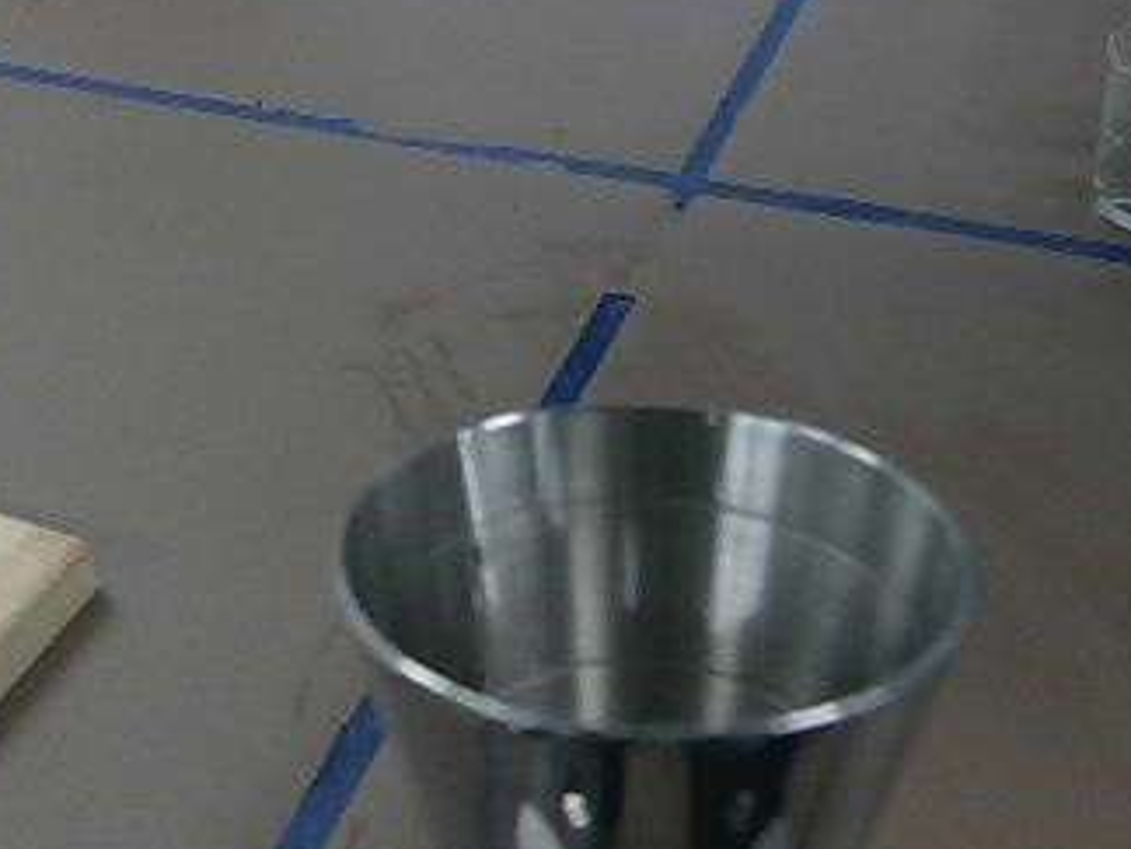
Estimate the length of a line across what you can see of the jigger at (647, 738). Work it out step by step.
Physical size: about 6.1 cm
Opposite edges: (392, 738), (909, 738)
Size in the image = 909 - 392 = 517 px
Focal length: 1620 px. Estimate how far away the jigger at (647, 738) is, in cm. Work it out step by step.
Depth = focal length * physical size / size in the image = 1620 * 6.1 / 517 = 19.1 cm
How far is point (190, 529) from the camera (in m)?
0.439
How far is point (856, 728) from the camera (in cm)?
18.0
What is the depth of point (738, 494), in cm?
22.7
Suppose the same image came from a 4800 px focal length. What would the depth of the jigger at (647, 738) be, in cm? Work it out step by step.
Depth = focal length * physical size / size in the image = 4800 * 6.1 / 517 = 56.6 cm
